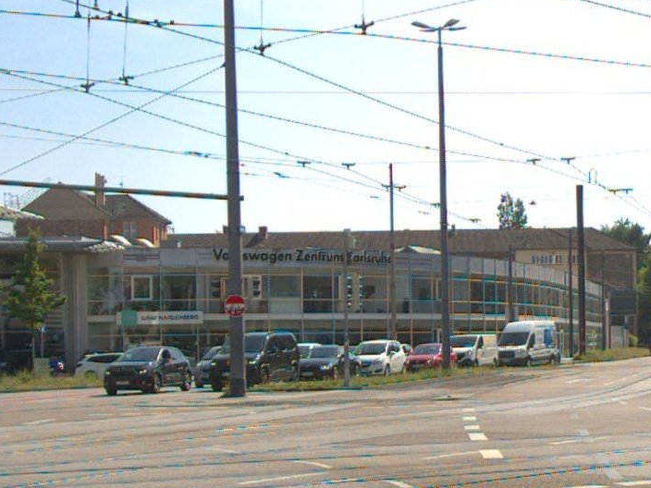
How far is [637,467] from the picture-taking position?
54.3 ft

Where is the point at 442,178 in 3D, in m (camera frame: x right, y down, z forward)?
(4.98, -2.63, 63.48)

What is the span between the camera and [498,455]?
18786mm

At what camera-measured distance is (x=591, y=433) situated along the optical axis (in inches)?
899

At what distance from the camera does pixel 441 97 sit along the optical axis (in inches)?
2508

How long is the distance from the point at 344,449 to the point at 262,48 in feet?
18.5

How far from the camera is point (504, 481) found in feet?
50.2

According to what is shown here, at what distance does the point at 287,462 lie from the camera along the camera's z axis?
18.3 metres

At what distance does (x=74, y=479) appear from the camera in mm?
16964

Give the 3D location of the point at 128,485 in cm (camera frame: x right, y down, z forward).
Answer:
(-207, 242, 1580)

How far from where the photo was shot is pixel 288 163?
3749 cm

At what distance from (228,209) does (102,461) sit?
22.8m

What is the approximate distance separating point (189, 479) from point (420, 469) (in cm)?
267

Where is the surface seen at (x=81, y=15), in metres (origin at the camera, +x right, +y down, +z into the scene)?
(-3.00, -2.69, 19.01)

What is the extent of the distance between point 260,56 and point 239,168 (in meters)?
20.4

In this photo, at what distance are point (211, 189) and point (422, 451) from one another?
899 inches

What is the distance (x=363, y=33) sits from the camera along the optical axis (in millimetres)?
20288
